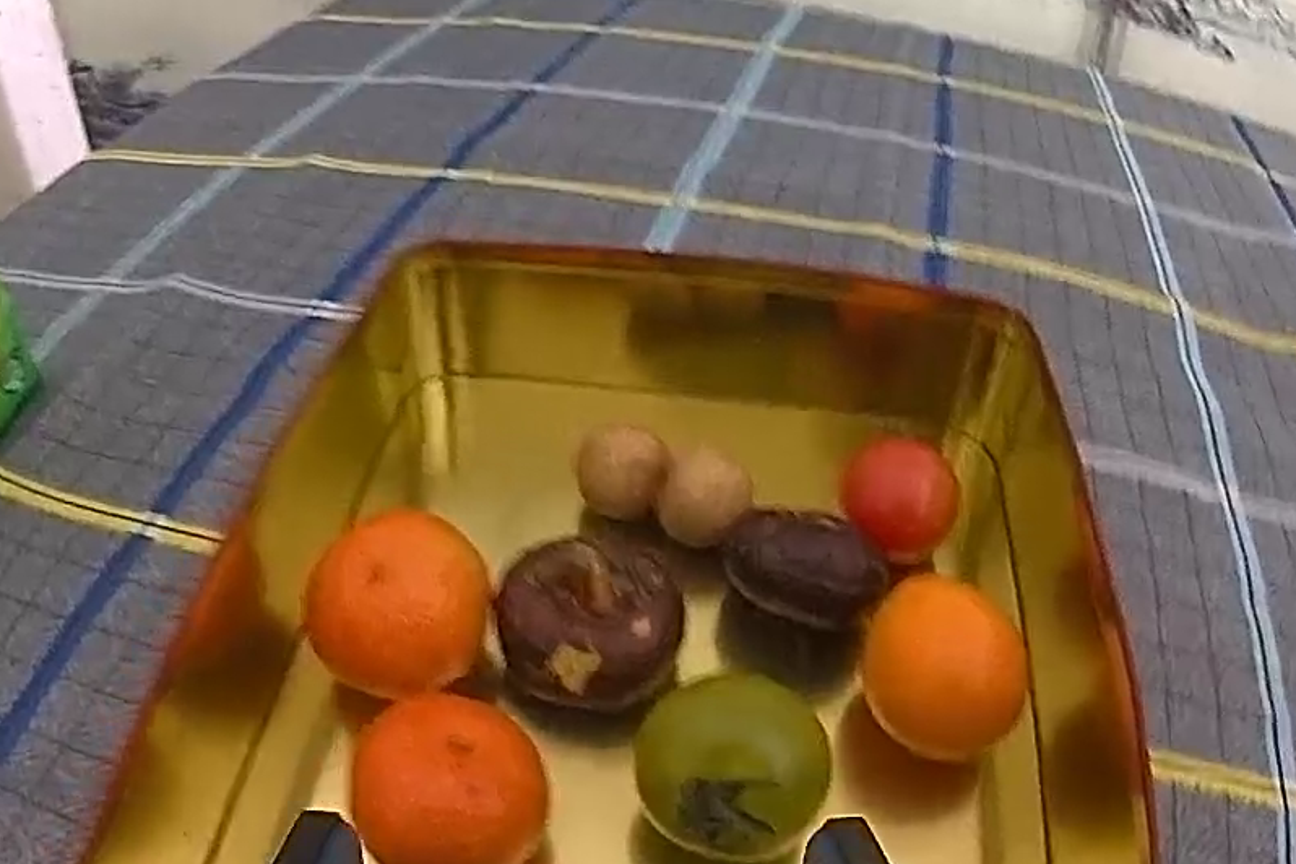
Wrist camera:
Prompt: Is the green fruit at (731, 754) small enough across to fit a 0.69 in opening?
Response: no

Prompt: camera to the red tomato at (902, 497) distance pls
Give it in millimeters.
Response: 234 mm, roughly.

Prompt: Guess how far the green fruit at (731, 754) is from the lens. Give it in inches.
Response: The camera is 7.0 in from the green fruit at (731, 754).

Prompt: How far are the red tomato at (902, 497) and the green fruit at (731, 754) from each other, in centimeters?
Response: Roughly 9.1 cm.

